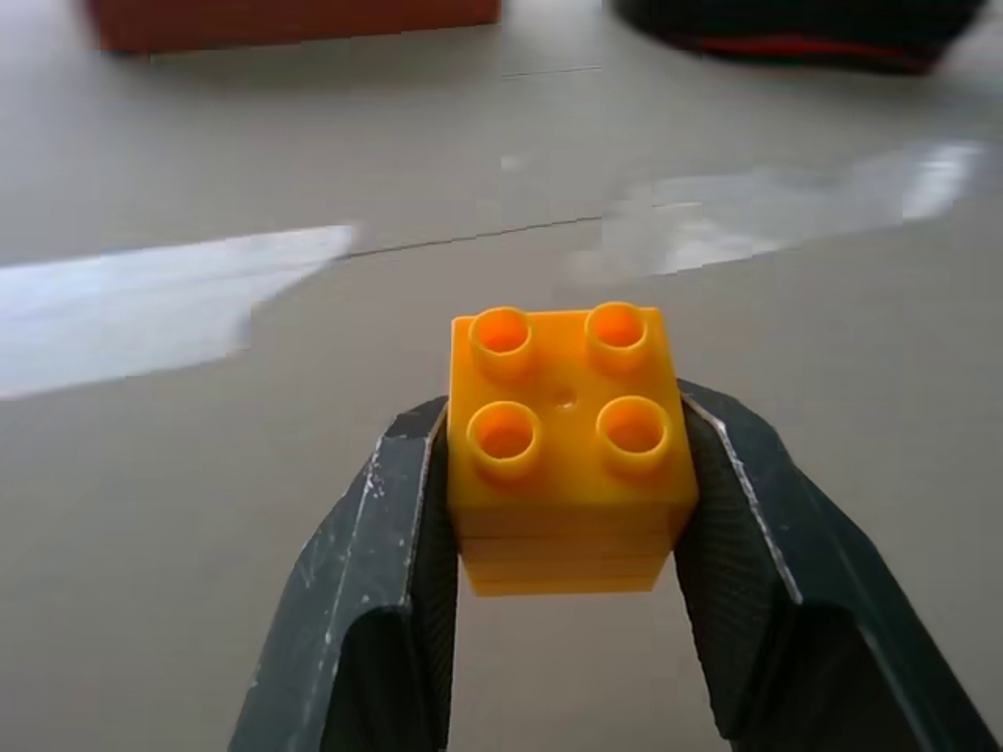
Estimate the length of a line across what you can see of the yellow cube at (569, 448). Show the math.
Physical span: about 3.1 cm
Opposite edges: (450, 454), (688, 444)
Apparent span = sqrt((688 - 450)^2 + (454 - 444)^2) = 238 px
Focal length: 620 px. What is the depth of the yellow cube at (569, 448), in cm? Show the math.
Distance from the camera = focal length * physical span / apparent span = 620 * 3.1 / 238 = 8.1 cm
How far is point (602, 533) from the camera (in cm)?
8.2
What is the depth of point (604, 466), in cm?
7.8
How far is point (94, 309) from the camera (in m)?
0.192
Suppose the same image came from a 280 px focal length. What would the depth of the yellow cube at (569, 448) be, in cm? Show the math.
Distance from the camera = focal length * physical span / apparent span = 280 * 3.1 / 238 = 3.6 cm
